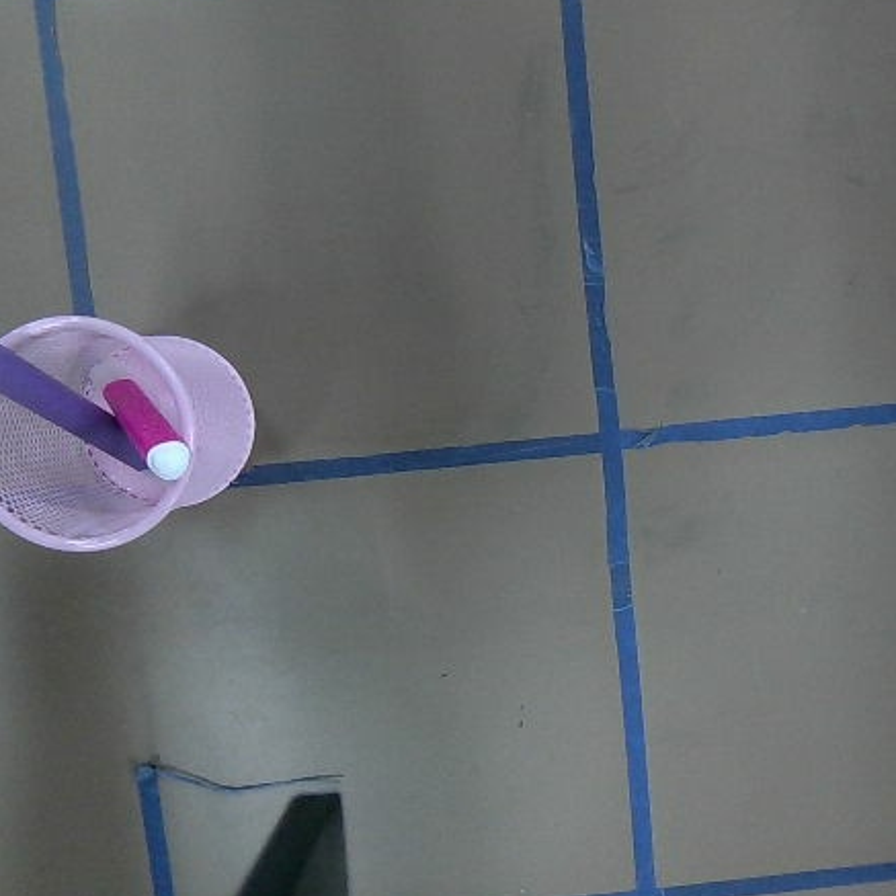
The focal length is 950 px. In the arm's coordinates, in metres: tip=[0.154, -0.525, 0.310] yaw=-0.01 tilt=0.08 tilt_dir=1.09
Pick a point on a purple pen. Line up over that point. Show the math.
Purple pen: at (31, 386)
Going straight down, the gripper lands at: (562, 555)
Gap right in the picture ≈ -0.190 m
Gap up in the picture ≈ 0.083 m
Picture right, in the arm's axes = (cos(yaw), sin(yaw)) = (cos(-0.01), sin(-0.01)) = (1.000, -0.010)
Picture up, in the arm's axes = (-sin(yaw), cos(yaw)) = (0.010, 1.000)
Move = gap right × picture right + gap up × picture up = -0.190 × (1.000, -0.010) + 0.083 × (0.010, 1.000) = (-0.189, 0.085) m
Target = tip + move = (0.154, -0.525) + (-0.189, 0.085) = (-0.035, -0.440) m
Distance to move = √((-0.189)² + 0.085²) = 0.207 m
Lined up before moving (within 0.02 m)? 0.207 ≥ 0.02, so no
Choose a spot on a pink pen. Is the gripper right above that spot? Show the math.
Pink pen: at (142, 427)
Going straight down, the gripper lands at: (562, 555)
Gap right in the picture ≈ -0.165 m
Gap up in the picture ≈ 0.068 m
Picture right, in the arm's axes = (cos(yaw), sin(yaw)) = (cos(-0.01), sin(-0.01)) = (1.000, -0.010)
Picture up, in the arm's axes = (-sin(yaw), cos(yaw)) = (0.010, 1.000)
Move = gap right × picture right + gap up × picture up = -0.165 × (1.000, -0.010) + 0.068 × (0.010, 1.000) = (-0.164, 0.070) m
Target = tip + move = (0.154, -0.525) + (-0.164, 0.070) = (-0.010, -0.455) m
Distance to move = √((-0.164)² + 0.070²) = 0.178 m
Lined up (within 0.02 m)? 0.178 ≥ 0.02, so no
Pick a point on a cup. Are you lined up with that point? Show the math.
Cup: at (204, 423)
Going straight down, the gripper lands at: (562, 555)
Gap right in the picture ≈ -0.152 m
Gap up in the picture ≈ 0.069 m
Picture right, in the arm's axes = (cos(yaw), sin(yaw)) = (cos(-0.01), sin(-0.01)) = (1.000, -0.010)
Picture up, in the arm's axes = (-sin(yaw), cos(yaw)) = (0.010, 1.000)
Move = gap right × picture right + gap up × picture up = -0.152 × (1.000, -0.010) + 0.069 × (0.010, 1.000) = (-0.151, 0.071) m
Target = tip + move = (0.154, -0.525) + (-0.151, 0.071) = (0.003, -0.454) m
Distance to move = √((-0.151)² + 0.071²) = 0.167 m
Lined up (within 0.02 m)? 0.167 ≥ 0.02, so no
